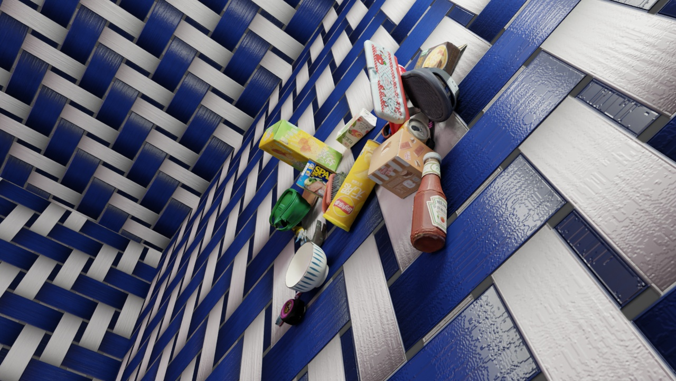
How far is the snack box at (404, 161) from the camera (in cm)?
97.0
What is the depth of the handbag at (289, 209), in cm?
137.0
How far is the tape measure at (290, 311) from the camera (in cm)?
111.5
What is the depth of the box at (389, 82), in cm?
106.2
